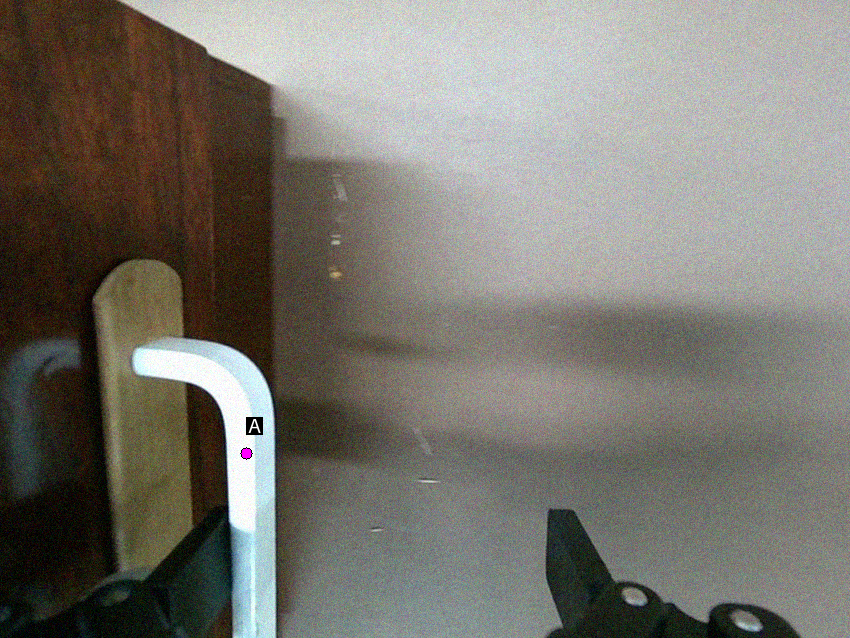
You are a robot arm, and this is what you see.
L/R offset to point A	4cm to the left
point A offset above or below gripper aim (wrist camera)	3cm up
